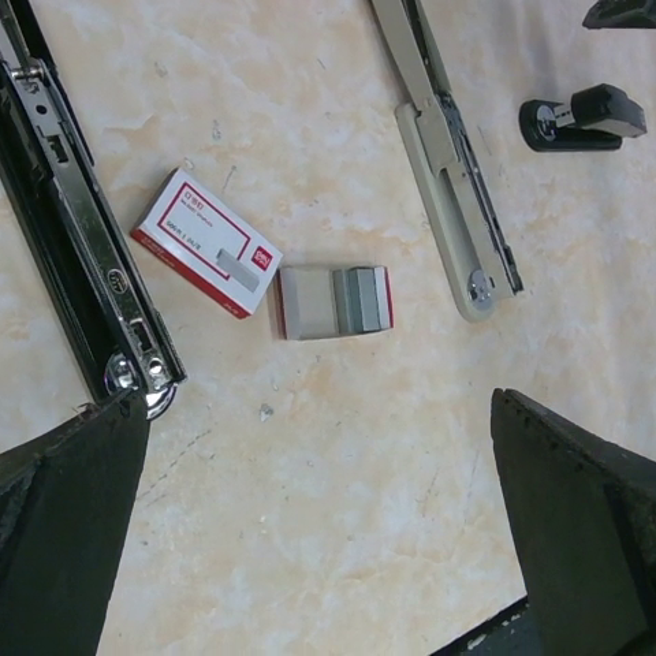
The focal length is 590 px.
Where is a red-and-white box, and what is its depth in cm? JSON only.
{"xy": [194, 233], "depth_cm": 27.4}
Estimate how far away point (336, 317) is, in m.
0.335
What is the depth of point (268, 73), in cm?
32.5
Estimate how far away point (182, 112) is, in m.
0.290
